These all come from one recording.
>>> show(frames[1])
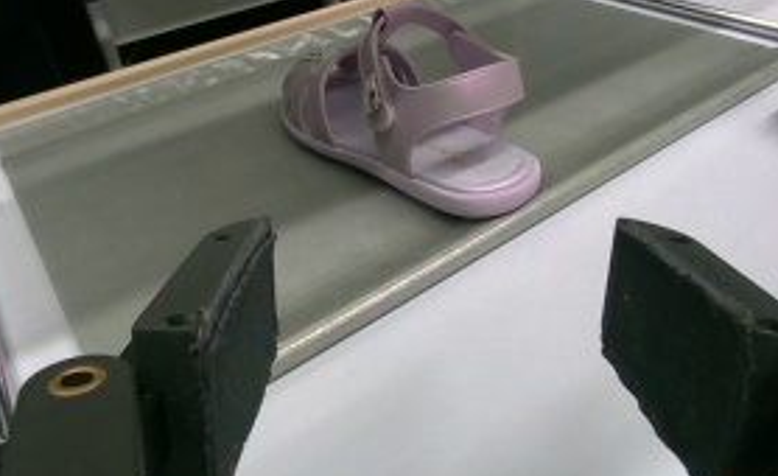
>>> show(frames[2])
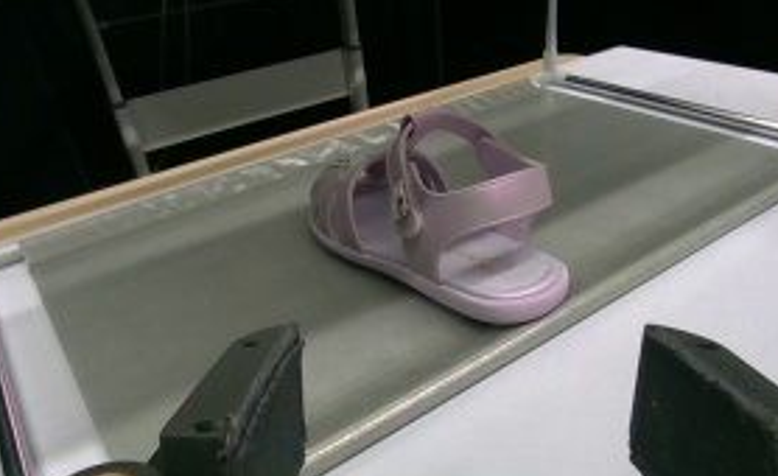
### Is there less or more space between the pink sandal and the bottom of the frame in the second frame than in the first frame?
less

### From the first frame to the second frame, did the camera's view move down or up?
up

